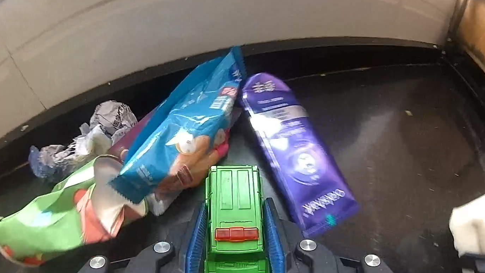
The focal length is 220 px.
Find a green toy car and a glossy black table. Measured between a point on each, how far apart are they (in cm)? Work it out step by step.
Green toy car: pixel (236, 230), depth ≈ 9.7 cm
Glossy black table: pixel (390, 152), depth ≈ 16.8 cm
Difference across the image ≈ 15.5 cm
Depth difference = 16.8 - 9.7 = 7.1 cm
Total distance = √(difference across the image² + depth difference²) = √(15.5² + 7.1²) = 17.0 cm
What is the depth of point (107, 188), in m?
0.10
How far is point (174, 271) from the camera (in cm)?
6.7
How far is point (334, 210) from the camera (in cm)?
12.6
